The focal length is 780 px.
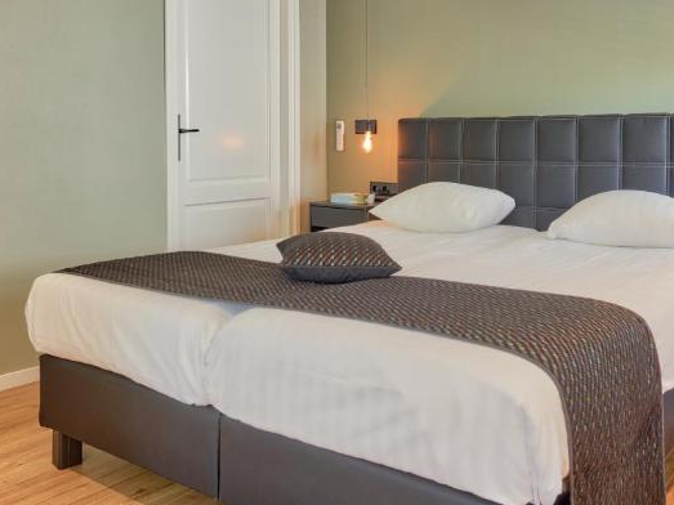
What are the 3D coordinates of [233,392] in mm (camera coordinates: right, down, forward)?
(-265, 362, 2013)

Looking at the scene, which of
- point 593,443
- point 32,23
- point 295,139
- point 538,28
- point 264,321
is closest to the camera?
point 593,443

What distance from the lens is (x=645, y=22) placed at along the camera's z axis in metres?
3.85

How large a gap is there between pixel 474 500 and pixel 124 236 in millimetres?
2862

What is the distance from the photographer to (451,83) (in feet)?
15.0

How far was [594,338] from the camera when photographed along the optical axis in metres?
1.82

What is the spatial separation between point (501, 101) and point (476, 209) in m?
0.85

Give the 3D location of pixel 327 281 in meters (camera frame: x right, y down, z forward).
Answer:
(-0.03, 0.09, 2.35)

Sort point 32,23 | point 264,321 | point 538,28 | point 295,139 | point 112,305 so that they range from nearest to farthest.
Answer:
1. point 264,321
2. point 112,305
3. point 32,23
4. point 538,28
5. point 295,139

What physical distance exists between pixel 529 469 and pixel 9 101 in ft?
9.52

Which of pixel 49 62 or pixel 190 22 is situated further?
pixel 190 22

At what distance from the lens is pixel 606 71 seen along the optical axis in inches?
157

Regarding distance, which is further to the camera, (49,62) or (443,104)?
(443,104)

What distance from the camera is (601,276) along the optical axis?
264cm

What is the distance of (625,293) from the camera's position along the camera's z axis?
2.35 m

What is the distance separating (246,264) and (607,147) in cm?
205

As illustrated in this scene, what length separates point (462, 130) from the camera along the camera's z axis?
14.3 feet

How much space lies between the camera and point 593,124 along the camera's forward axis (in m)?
3.89

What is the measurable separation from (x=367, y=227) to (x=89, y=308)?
6.16 ft

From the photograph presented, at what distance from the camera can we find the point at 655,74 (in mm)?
3829

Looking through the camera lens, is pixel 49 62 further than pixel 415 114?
No

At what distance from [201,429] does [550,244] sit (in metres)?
1.91

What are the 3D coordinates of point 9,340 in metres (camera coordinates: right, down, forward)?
(-1.49, 0.40, 3.57)
